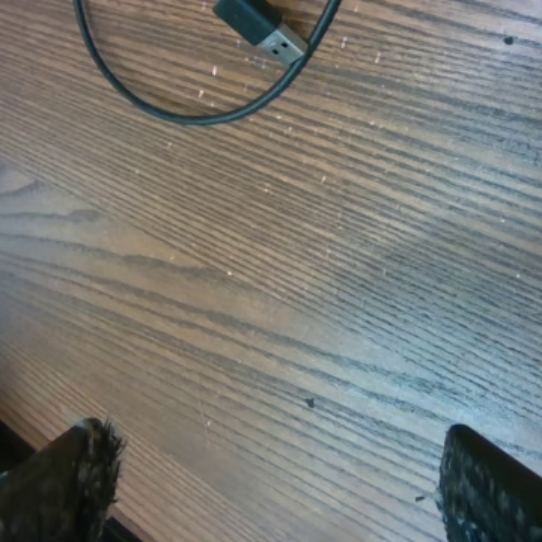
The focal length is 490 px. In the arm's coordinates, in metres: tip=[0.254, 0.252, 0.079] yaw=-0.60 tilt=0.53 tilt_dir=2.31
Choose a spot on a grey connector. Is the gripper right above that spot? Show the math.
Grey connector: pixel (283, 44)
Where the gripper would land: (414, 300)
Error right in the picture ≈ -0.048 m
Error up in the picture ≈ 0.083 m
Picture right, in the arm's axes = (cos(yaw), sin(yaw)) = (cos(-0.60), sin(-0.60)) = (0.825, -0.565)
Picture up, in the arm's axes = (-sin(yaw), cos(yaw)) = (0.565, 0.825)
Move = error right * picture right + error up * picture up = -0.048 * (0.825, -0.565) + 0.083 * (0.565, 0.825) = (0.007, 0.096) m
Target = tip + move = (0.254, 0.252) + (0.007, 0.096) = (0.261, 0.348) m
Distance to move = sqrt(0.007^2 + 0.096^2) = 0.096 m
Lined up (within 0.02 m)? 0.096 >= 0.02, so no
